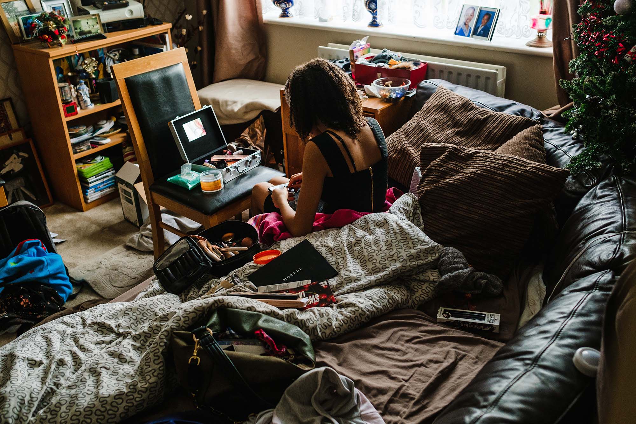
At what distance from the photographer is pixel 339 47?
315 cm

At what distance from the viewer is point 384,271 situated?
1.48 m

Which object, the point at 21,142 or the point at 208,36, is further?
the point at 208,36

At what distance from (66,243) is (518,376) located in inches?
103

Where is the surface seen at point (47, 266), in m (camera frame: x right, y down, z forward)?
(-1.26, 0.25, 2.28)

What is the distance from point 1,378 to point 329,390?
80 centimetres

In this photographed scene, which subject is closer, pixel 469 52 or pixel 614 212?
pixel 614 212

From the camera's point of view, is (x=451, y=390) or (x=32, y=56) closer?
(x=451, y=390)

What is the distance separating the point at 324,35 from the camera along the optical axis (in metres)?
3.28

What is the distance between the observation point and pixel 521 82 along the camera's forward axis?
102 inches

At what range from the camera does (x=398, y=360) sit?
1.24m

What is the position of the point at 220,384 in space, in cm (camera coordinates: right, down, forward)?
(-23, 40, 114)

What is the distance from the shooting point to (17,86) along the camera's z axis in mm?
3066

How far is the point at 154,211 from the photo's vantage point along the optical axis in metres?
2.44

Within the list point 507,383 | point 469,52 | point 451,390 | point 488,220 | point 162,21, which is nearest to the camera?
point 507,383

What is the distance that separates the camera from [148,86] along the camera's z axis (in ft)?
7.50

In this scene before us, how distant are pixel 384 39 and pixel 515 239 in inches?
73.8

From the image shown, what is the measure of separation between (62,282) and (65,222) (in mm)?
827

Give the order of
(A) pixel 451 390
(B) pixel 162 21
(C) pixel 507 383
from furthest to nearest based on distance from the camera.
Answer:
(B) pixel 162 21
(A) pixel 451 390
(C) pixel 507 383

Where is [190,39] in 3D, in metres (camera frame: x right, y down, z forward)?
(-0.97, -1.30, 3.71)

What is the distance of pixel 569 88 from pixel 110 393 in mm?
1676

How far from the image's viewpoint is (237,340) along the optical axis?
4.05 ft

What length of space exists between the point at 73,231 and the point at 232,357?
2169mm
